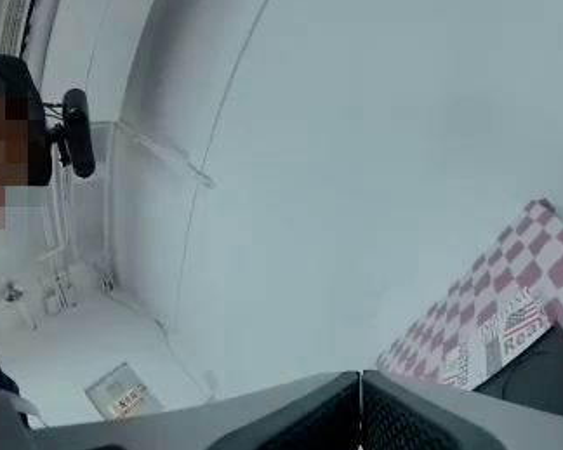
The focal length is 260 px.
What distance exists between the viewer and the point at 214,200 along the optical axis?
1.507m

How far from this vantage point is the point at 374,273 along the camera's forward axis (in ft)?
3.389

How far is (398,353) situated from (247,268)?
913mm

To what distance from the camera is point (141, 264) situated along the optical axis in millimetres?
2285

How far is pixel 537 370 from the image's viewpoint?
0.172m

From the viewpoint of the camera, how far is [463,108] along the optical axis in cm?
68.5

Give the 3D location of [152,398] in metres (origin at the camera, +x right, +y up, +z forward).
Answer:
(-1.202, -1.441, 2.024)

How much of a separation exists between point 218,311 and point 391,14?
6.200 feet

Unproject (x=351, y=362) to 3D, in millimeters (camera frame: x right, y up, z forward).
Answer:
(339, -726, 1239)

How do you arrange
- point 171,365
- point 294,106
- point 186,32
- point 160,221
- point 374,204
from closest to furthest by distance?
point 374,204 < point 294,106 < point 186,32 < point 160,221 < point 171,365

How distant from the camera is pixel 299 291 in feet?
4.283

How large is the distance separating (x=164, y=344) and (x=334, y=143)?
95.53 inches

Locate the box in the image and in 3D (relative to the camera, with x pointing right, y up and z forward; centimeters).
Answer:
(556, 377), at (26.3, -15.7, 14.1)

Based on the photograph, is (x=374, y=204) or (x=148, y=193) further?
(x=148, y=193)

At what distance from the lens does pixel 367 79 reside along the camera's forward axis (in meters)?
0.862

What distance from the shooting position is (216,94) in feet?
4.333

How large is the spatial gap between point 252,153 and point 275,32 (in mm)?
555

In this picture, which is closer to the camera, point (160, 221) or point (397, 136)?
point (397, 136)
